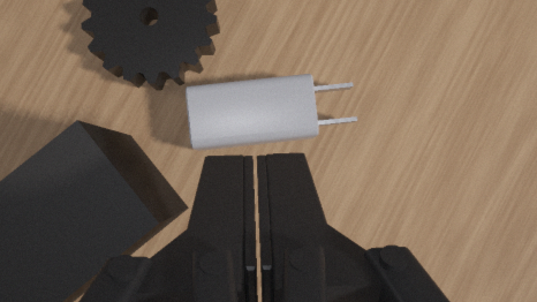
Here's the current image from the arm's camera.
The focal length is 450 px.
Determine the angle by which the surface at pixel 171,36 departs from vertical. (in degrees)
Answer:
90
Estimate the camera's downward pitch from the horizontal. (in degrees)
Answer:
87
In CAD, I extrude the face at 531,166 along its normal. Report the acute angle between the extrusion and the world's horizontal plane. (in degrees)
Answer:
90
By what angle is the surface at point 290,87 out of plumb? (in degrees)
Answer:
89
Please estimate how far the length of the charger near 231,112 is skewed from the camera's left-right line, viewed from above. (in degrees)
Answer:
6
